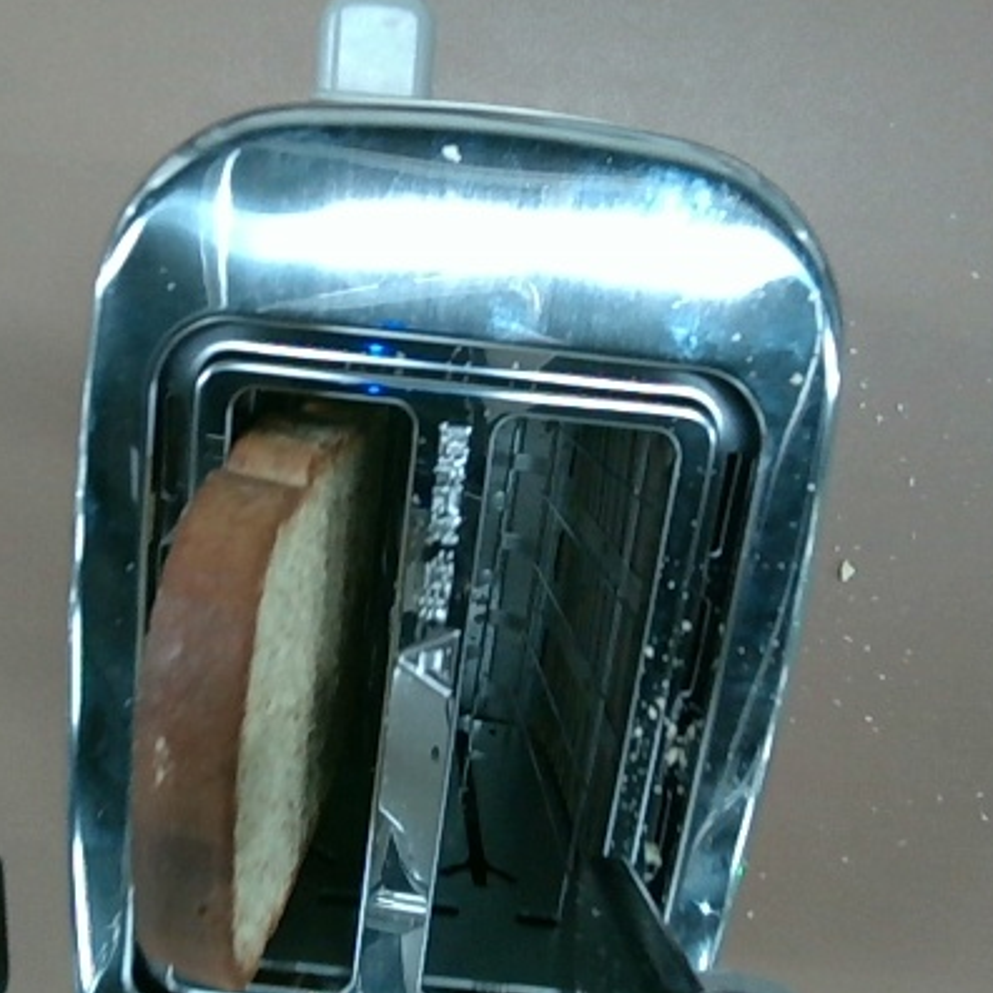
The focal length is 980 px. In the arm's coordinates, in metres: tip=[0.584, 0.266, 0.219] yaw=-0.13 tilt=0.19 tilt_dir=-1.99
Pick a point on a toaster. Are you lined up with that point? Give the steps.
Toaster: pixel (585, 312)
Spot straight below the gripper: (320, 736)
Error right in the picture ≈ 0.053 m
Error up in the picture ≈ 0.090 m
Picture right, in the arm's axes = (cos(yaw), sin(yaw)) = (cos(-0.13), sin(-0.13)) = (0.992, -0.130)
Picture up, in the arm's axes = (-sin(yaw), cos(yaw)) = (0.130, 0.992)
Move = error right × picture right + error up × picture up = 0.053 × (0.992, -0.130) + 0.090 × (0.130, 0.992) = (0.064, 0.082) m
New position = tip + move = (0.584, 0.266) + (0.064, 0.082) = (0.648, 0.348) m
Distance to move = √(0.064² + 0.082²) = 0.104 m
Lined up (within 0.02 m)? 0.104 ≥ 0.02, so no
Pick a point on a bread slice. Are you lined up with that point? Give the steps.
Bread slice: pixel (252, 623)
Spot straight below the gripper: (320, 736)
Error right in the picture ≈ -0.006 m
Error up in the picture ≈ 0.044 m
Picture right, in the arm's axes = (cos(yaw), sin(yaw)) = (cos(-0.13), sin(-0.13)) = (0.992, -0.130)
Picture up, in the arm's axes = (-sin(yaw), cos(yaw)) = (0.130, 0.992)
Move = error right × picture right + error up × picture up = -0.006 × (0.992, -0.130) + 0.044 × (0.130, 0.992) = (0.000, 0.044) m
New position = tip + move = (0.584, 0.266) + (0.000, 0.044) = (0.584, 0.310) m
Distance to move = √(0.000² + 0.044²) = 0.044 m
Lined up (within 0.02 m)? 0.044 ≥ 0.02, so no
